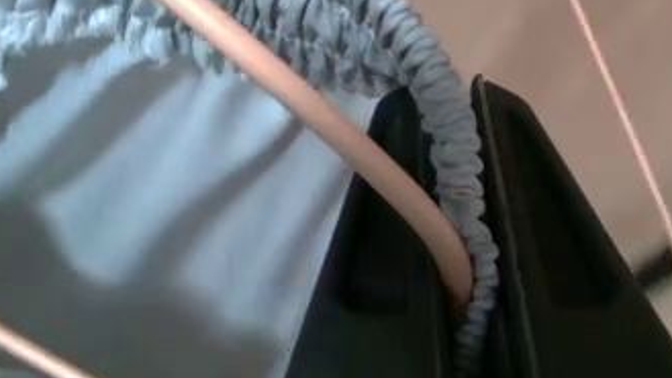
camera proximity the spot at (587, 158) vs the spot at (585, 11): spot at (585, 11)
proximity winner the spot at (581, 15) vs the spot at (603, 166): spot at (581, 15)
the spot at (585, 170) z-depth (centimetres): 72.7
